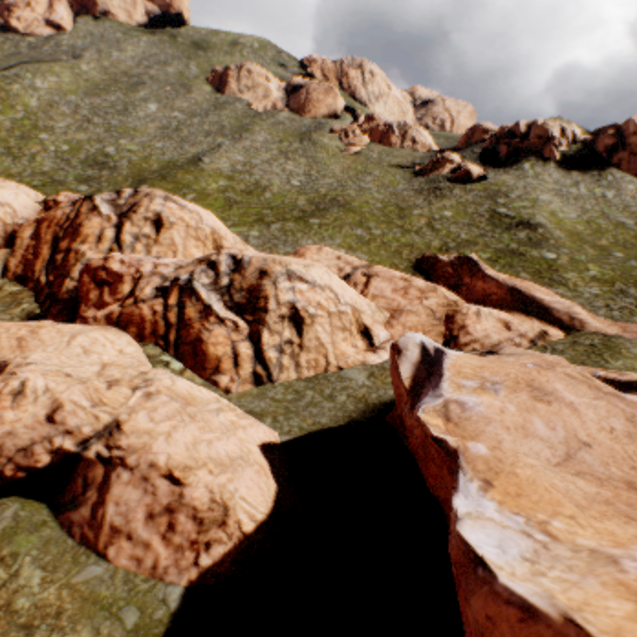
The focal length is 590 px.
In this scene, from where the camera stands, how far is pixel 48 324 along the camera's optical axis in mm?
34567

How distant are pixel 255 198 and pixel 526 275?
3289 cm

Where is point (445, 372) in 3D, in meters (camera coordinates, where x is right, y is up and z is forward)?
(4.75, -2.01, 21.36)

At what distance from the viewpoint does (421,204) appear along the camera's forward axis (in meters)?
66.6

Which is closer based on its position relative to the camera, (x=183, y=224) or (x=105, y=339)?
(x=105, y=339)

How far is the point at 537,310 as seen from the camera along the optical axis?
3961 centimetres

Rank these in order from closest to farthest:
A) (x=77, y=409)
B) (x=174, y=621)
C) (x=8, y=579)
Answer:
(x=174, y=621) < (x=8, y=579) < (x=77, y=409)

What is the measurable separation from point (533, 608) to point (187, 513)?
1452 centimetres

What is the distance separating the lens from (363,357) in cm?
3533

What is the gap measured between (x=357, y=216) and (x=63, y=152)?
40.7 metres

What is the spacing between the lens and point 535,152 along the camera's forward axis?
7381cm

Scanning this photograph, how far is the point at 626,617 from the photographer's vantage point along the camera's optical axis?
28.9ft

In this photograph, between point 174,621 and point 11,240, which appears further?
point 11,240

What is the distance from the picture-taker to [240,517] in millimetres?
20545

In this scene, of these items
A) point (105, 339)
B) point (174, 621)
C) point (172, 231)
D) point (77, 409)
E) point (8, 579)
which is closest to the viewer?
point (174, 621)

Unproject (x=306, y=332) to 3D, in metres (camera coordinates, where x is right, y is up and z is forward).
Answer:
(-0.61, -0.84, 34.21)

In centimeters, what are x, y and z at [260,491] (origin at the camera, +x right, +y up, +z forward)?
(-214, -660, 2217)

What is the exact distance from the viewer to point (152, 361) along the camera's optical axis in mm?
32383

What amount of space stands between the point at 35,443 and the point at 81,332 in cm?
1018

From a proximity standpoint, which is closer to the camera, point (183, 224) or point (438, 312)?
point (438, 312)

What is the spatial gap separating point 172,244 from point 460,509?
118ft

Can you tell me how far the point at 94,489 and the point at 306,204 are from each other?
48.7 meters

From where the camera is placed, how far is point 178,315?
3390 centimetres
